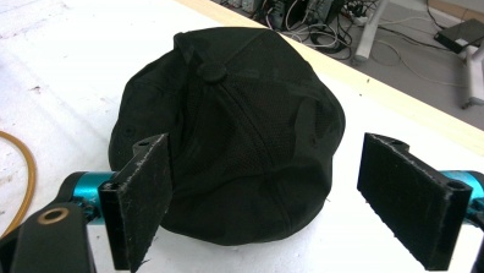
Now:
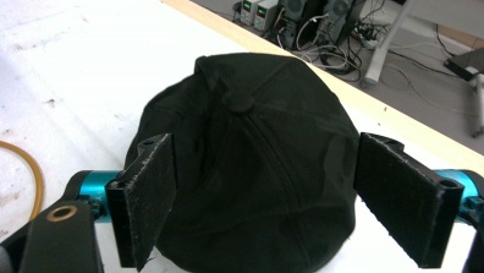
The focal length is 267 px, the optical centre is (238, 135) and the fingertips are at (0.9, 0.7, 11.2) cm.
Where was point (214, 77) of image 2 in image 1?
[189, 51]
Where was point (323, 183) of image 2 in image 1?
[294, 143]
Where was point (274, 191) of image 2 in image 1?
[247, 152]
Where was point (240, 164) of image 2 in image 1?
[215, 130]
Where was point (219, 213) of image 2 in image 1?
[198, 176]
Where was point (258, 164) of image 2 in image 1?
[231, 128]
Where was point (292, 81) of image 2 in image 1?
[265, 51]
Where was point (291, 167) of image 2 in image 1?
[263, 129]
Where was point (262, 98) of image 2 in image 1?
[234, 67]
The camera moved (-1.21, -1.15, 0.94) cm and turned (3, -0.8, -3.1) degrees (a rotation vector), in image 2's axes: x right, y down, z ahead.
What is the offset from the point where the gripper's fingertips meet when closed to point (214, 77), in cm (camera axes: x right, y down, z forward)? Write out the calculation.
Same point in image 1: (189, 51)
Lens distortion: small
Without the rotation = (189, 51) rotated by (-3, 0.8, 3.1) degrees = (198, 64)
Parallax in x = 198 - 214 = -16 px
Pixels from centre = 198 - 238 = -40 px
Depth = (focal length × move right - pixels from centre × move ahead) / parallax = (267 × (-1.21) - (-40) × 0.94) / (-16) = (-323.07 - (-37.6)) / (-16) = -285.47 / (-16) = 17.8 cm
Right of the camera = (x - centre x) × depth / focal length = (214 - 238) × 17.8 / 267 = -1.6 cm
Down from the camera = (y - centre y) × depth / focal length = (77 - 135) × 17.8 / 267 = -3.9 cm
From the fingertips = (right, down, depth) - fingertips = (-1.6, -3.9, 17.8) - (0.9, 0.7, 11.2) = (-2.5, -4.6, 6.6) cm
Would the fingertips close on that exact spot? no
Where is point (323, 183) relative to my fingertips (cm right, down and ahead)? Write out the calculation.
Same point in image 1: (294, 143)
Lens distortion: small
Without the rotation = (294, 143) rotated by (-3, 0.8, 3.1) degrees = (297, 160)
Parallax in x = 297 - 323 = -26 px
Pixels from centre = 297 - 238 = 59 px
Depth = (focal length × move right - pixels from centre × move ahead) / parallax = (267 × (-1.21) - 59 × 0.94) / (-26) = (-323.07 - 55.46) / (-26) = -378.53 / (-26) = 14.6 cm
Right of the camera = (x - centre x) × depth / focal length = (323 - 238) × 14.6 / 267 = 4.6 cm
Down from the camera = (y - centre y) × depth / focal length = (183 - 135) × 14.6 / 267 = 2.6 cm
From the fingertips = (right, down, depth) - fingertips = (4.6, 2.6, 14.6) - (0.9, 0.7, 11.2) = (3.7, 1.9, 3.4) cm
Would the fingertips close on that exact spot? no
